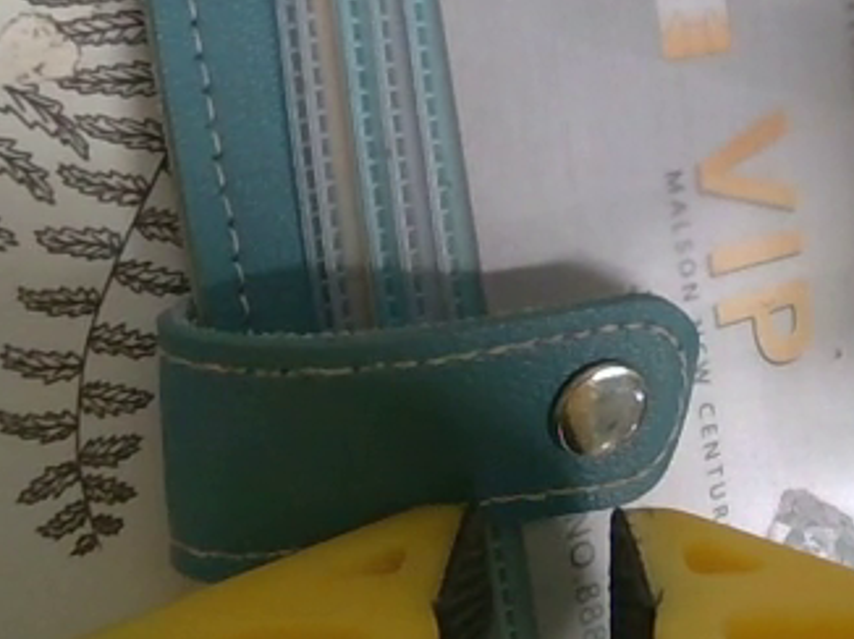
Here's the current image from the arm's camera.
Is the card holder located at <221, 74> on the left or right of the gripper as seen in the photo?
left

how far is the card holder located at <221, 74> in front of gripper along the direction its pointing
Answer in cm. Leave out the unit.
1.2

